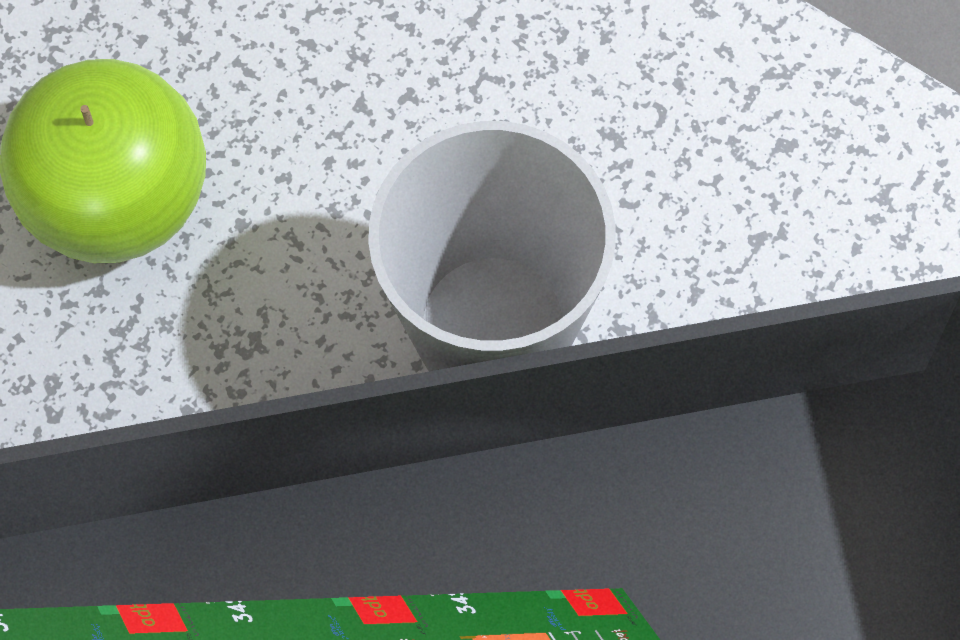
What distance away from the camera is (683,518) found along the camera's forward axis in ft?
2.66

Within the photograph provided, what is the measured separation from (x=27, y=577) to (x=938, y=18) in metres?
1.04

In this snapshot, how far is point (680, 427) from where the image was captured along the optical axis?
82.2 cm

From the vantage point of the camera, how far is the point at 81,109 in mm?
788

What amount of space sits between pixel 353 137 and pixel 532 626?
201mm

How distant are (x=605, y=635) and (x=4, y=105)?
280 millimetres

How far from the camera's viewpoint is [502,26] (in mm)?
873

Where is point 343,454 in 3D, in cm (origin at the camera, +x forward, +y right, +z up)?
(79.7, -4.2, -4.1)

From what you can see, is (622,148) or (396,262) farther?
(622,148)

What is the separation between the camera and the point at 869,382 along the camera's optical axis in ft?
2.71

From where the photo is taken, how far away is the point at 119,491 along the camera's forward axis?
789mm

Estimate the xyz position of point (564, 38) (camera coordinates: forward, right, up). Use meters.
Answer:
(0.872, 0.028, 0.094)

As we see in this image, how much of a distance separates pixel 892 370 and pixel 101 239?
0.25 meters

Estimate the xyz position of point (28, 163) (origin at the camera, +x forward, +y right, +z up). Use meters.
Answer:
(0.801, -0.138, 0.048)

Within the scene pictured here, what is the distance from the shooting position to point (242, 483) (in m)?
0.81

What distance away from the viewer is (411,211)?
78.9 cm

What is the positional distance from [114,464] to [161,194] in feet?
0.30

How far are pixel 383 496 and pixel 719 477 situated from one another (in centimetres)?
10.5

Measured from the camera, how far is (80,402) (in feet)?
2.72
